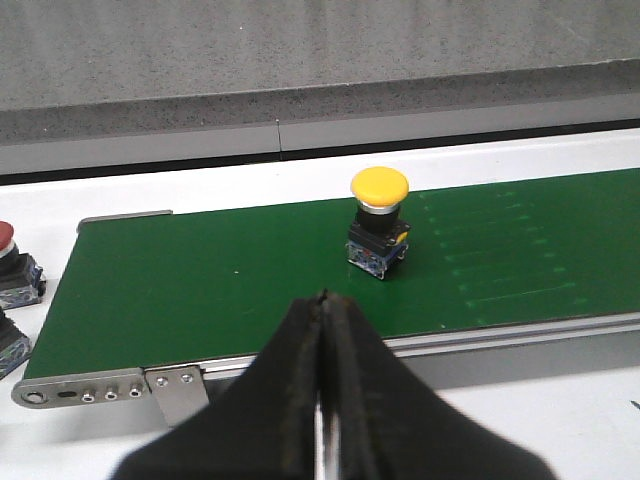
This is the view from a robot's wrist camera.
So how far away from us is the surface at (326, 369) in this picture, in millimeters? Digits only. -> 106
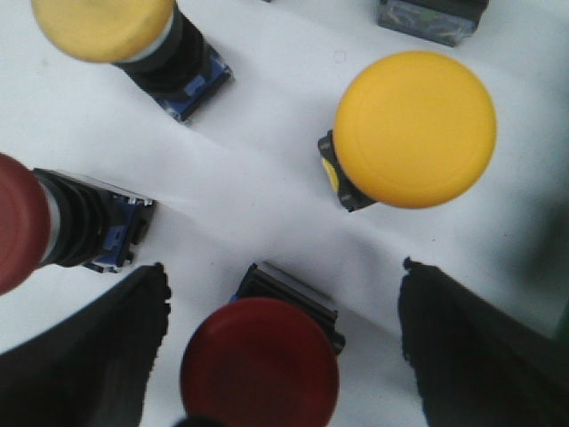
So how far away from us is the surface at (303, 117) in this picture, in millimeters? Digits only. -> 182
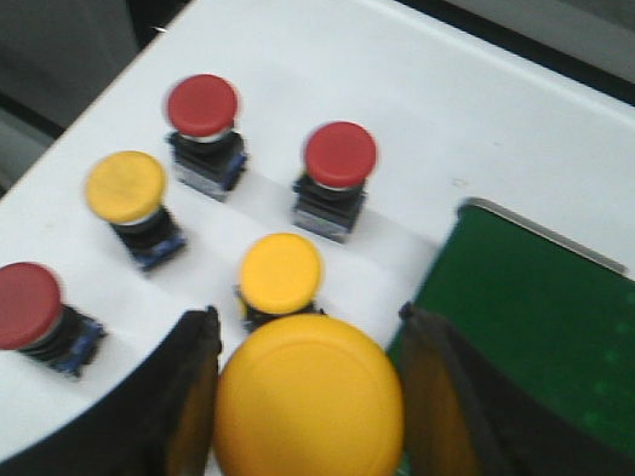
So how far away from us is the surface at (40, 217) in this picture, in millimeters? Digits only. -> 350
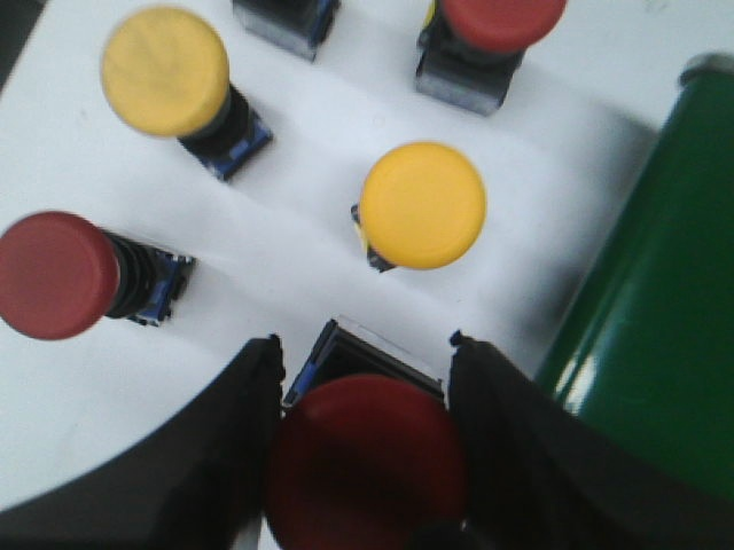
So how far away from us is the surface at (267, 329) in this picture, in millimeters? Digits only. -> 241
